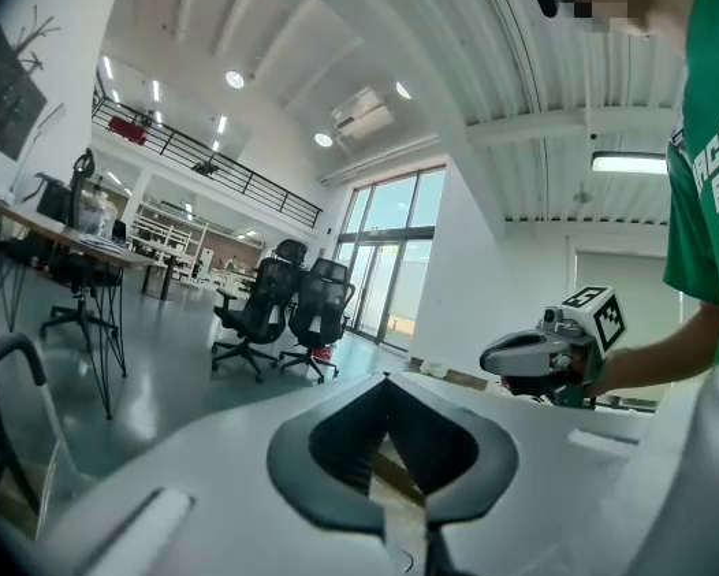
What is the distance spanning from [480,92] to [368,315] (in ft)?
15.012

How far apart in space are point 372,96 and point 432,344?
5.395 metres

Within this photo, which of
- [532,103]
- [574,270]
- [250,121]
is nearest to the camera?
[532,103]

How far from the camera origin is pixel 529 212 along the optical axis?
7.407 feet

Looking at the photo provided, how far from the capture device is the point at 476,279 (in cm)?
301.6

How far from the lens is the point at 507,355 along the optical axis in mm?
204

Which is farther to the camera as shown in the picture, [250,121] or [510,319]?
[250,121]

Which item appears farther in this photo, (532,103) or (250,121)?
(250,121)

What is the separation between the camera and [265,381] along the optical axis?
1.623 m

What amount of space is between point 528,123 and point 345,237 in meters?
5.602

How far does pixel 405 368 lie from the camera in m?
3.089

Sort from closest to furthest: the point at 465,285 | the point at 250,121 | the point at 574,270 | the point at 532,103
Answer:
the point at 532,103 → the point at 574,270 → the point at 465,285 → the point at 250,121

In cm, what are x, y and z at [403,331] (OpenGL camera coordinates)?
(90.9, -92.0, -418.3)

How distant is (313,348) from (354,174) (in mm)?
5988

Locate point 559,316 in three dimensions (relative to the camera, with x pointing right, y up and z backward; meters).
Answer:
(0.272, -0.045, -0.207)

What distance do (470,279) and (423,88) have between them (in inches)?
110.41

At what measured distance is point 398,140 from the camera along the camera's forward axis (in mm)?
4576

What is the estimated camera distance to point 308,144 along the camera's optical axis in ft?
20.022

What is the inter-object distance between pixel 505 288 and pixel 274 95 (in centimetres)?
757.5

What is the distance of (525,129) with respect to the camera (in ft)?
3.364

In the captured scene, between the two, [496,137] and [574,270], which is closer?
[496,137]

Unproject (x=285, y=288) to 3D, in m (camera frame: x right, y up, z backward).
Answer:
(-0.629, -0.004, -1.718)

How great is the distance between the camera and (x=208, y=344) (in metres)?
1.901
